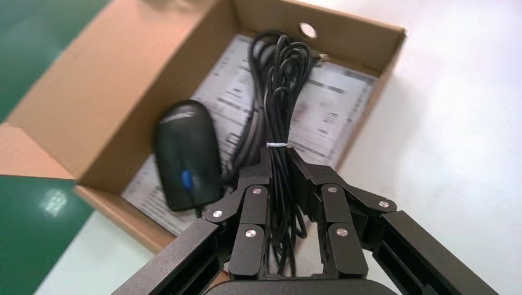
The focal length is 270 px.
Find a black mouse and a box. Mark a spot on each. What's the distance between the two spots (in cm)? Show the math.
Black mouse: at (187, 150), depth ≈ 23.6 cm
Box: at (133, 67), depth ≈ 25.3 cm
Difference in the image plane ≈ 9.7 cm
Depth difference = 25.3 - 23.6 = 1.7 cm
Distance = √(difference in the image plane² + depth difference²) = √(9.7² + 1.7²) = 9.8 cm
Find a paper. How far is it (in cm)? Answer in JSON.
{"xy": [330, 106], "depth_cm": 25.4}
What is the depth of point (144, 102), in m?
0.241
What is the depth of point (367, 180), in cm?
22.5
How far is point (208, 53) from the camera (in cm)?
28.4
